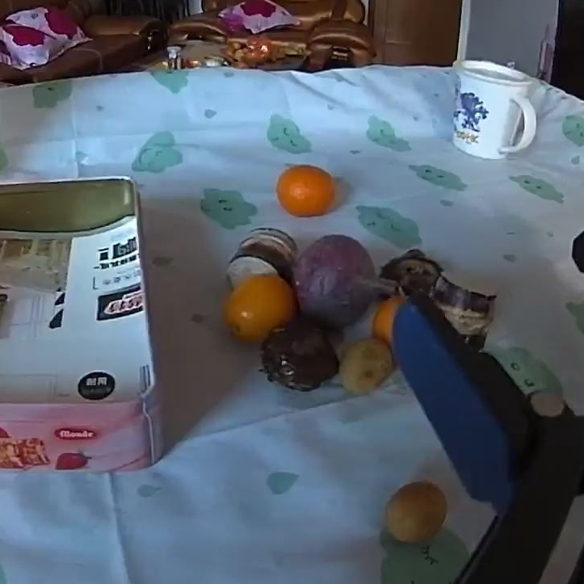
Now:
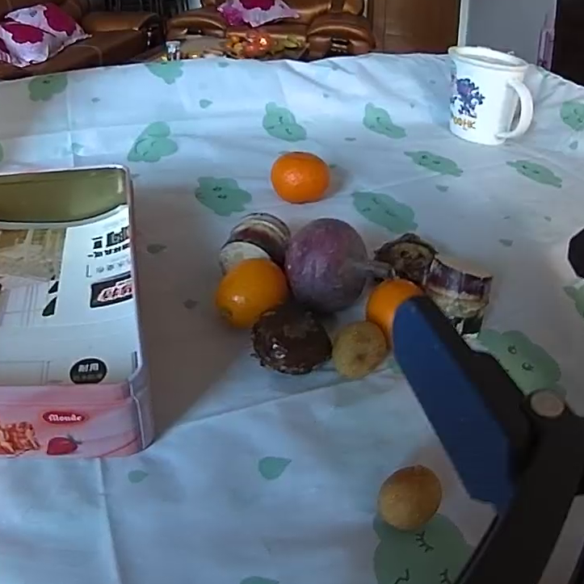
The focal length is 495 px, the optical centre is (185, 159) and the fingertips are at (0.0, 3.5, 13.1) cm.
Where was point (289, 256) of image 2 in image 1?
[297, 272]
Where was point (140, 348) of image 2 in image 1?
[152, 365]
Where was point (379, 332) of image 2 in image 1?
[385, 348]
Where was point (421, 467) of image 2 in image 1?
[428, 483]
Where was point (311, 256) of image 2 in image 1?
[319, 273]
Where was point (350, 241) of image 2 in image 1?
[359, 258]
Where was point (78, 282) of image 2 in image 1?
[85, 294]
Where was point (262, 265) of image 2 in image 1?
[270, 280]
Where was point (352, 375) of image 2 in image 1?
[359, 390]
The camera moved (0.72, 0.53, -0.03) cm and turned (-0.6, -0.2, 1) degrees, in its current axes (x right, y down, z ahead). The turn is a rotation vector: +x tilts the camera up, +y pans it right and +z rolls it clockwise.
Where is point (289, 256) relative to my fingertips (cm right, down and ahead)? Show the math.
Match in image 1: (297, 272)
Lens distortion: too large to triangulate
Estimated depth ≈ 25.9 cm
Right of the camera ≈ 5.6 cm
Down from the camera ≈ 5.2 cm
Offset = (right, down, depth) − fingertips = (5.6, 5.2, 25.9) − (0.0, 3.5, 13.1) = (5.6, 1.7, 12.8) cm
Between the fingers? no
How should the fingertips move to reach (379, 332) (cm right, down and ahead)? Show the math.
Match in image 1: (385, 348)
Lens distortion: too large to triangulate
Estimated depth ≈ 22.0 cm
Right of the camera ≈ 9.5 cm
Down from the camera ≈ 8.5 cm
Offset = (right, down, depth) − fingertips = (9.5, 8.5, 22.0) − (0.0, 3.5, 13.1) = (9.5, 5.0, 8.9) cm
Between the fingers? no
